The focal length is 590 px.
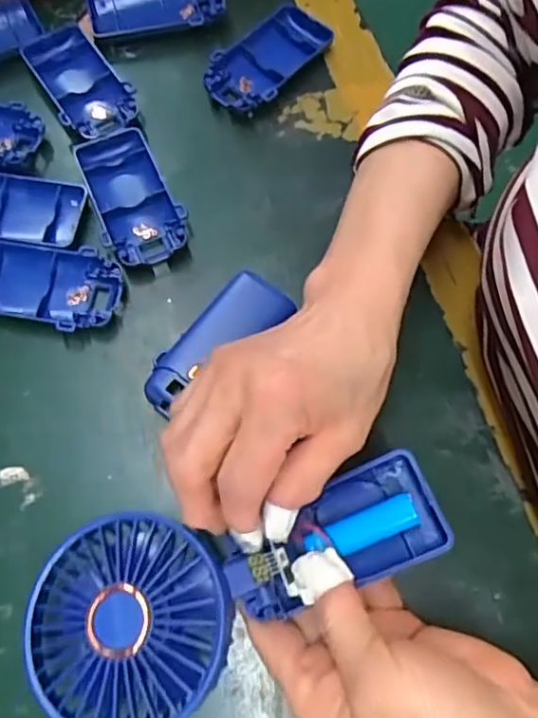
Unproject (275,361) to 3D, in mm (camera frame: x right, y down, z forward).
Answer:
(2, 1, 234)

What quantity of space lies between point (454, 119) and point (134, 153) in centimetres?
19.2

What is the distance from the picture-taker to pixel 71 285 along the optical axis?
34.2cm

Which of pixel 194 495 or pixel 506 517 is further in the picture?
pixel 506 517

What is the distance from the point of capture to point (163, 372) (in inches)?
12.55

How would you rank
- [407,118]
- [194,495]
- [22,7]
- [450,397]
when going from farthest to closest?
[22,7] > [450,397] > [407,118] > [194,495]

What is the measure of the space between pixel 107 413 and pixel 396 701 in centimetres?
19.6

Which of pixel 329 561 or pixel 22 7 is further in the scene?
pixel 22 7

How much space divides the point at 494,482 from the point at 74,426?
0.225 metres

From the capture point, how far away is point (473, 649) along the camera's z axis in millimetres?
247

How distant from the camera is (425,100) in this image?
293mm

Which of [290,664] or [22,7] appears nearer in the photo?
[290,664]

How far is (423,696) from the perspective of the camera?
0.688 ft

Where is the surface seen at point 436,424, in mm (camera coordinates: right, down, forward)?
(89, 34, 326)

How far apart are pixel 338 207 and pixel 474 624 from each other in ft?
0.789

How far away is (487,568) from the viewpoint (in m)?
0.308

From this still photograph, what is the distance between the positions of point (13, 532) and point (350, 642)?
0.581ft

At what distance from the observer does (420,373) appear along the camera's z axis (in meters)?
0.336

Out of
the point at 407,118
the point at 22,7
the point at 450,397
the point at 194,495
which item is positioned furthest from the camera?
the point at 22,7

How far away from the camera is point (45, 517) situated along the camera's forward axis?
12.02 inches

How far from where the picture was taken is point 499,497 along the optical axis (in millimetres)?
318

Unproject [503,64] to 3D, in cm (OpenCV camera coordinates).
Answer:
(12.0, -15.1, 30.2)

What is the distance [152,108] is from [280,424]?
26.6 centimetres
